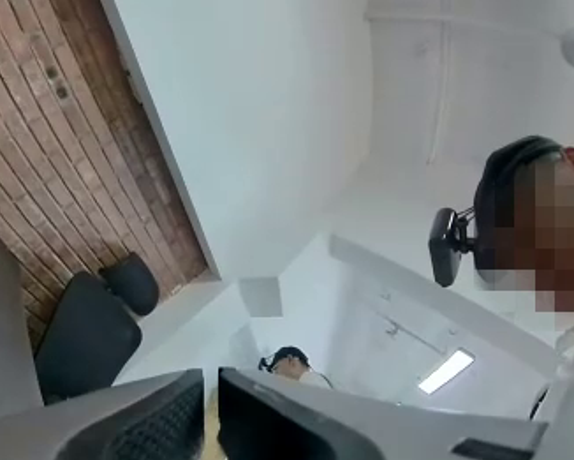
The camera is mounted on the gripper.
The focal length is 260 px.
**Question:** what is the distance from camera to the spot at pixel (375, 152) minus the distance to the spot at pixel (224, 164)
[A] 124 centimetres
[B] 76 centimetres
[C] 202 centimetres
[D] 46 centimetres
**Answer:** A

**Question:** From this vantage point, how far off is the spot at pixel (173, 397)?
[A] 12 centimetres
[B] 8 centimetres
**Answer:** B

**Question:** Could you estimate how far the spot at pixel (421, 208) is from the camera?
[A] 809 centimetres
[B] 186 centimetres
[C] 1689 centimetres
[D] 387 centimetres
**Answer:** B

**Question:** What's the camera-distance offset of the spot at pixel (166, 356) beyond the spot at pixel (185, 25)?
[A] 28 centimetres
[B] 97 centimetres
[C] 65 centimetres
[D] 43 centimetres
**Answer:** D

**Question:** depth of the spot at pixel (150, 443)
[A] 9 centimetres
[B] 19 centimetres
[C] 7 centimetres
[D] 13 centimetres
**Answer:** C

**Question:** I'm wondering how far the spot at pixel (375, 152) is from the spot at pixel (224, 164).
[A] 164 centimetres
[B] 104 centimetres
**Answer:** A

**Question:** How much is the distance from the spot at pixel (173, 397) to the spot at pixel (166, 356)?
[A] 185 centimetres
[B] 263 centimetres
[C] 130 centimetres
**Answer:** C

